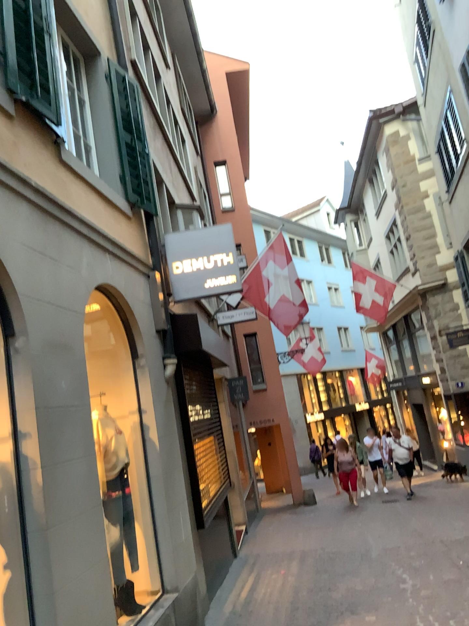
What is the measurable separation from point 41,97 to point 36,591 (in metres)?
3.05

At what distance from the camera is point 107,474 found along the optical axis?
4309 mm

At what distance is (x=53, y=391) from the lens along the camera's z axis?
3.09m

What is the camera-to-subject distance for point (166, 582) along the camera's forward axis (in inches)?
175

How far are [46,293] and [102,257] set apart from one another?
115cm

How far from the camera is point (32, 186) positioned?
325cm

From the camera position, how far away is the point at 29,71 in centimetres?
355

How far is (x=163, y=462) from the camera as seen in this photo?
483cm

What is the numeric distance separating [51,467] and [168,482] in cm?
205

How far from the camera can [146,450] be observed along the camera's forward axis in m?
4.73

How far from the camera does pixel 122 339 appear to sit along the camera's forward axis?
15.7ft

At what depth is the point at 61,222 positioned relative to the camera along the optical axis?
3609mm

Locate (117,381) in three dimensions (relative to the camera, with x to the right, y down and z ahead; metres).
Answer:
(-1.05, 0.68, 4.75)

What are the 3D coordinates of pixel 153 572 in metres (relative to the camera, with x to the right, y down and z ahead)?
(-0.66, 2.21, 4.36)

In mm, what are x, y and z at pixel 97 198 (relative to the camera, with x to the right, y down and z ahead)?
(-1164, -927, 4488)
